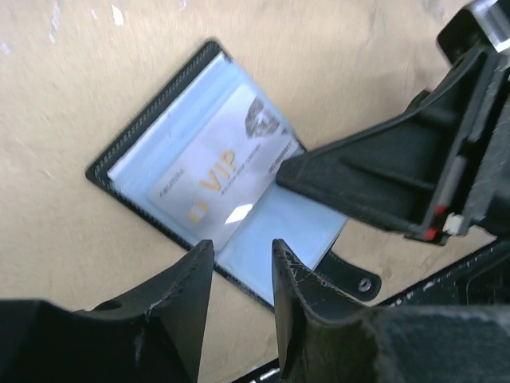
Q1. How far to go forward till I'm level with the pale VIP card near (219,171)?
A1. Around 5.0 centimeters

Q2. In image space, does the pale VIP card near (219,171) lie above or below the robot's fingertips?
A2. Above

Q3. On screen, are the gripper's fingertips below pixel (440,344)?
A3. No

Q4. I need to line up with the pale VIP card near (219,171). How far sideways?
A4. 1.4 centimeters to the left

